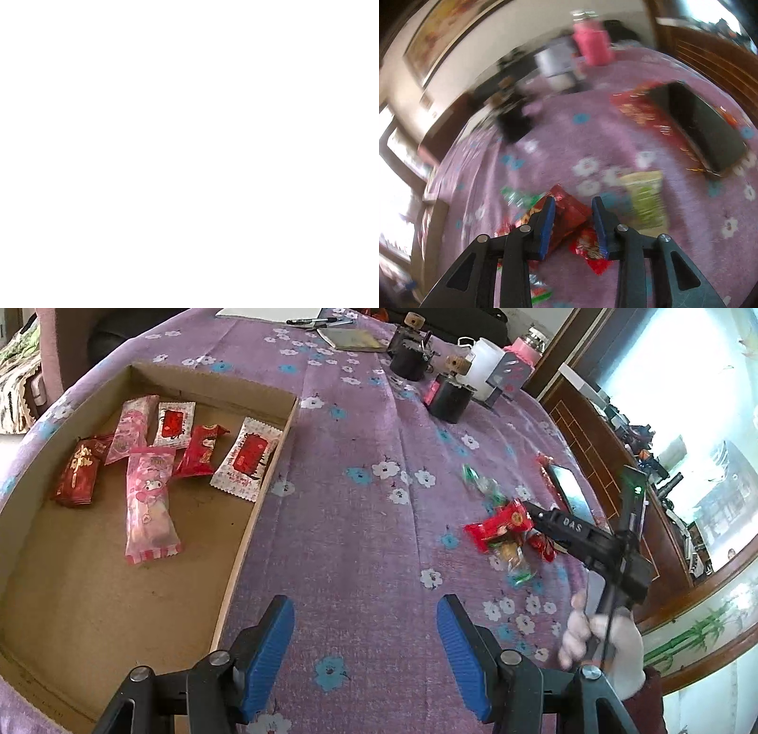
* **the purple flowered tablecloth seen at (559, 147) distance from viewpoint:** 191 millimetres
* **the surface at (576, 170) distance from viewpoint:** 160 millimetres
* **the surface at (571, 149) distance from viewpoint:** 181 millimetres
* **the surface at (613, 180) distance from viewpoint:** 137 millimetres
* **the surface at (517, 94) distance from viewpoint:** 312 millimetres
